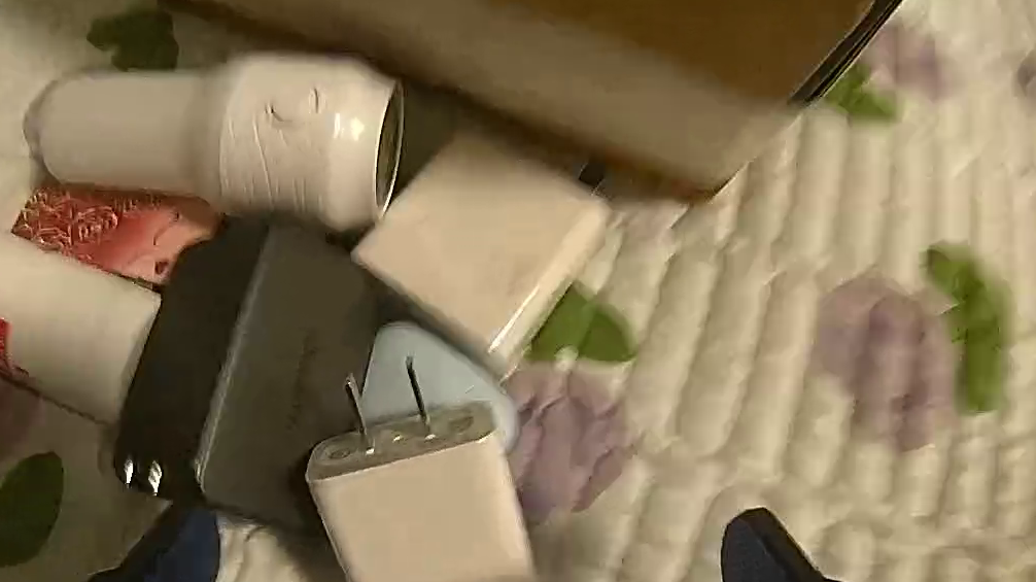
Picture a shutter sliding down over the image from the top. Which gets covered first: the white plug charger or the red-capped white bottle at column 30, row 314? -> The red-capped white bottle.
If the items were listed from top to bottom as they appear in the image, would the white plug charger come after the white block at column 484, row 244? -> Yes.
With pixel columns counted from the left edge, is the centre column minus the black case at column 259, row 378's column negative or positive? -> Positive.
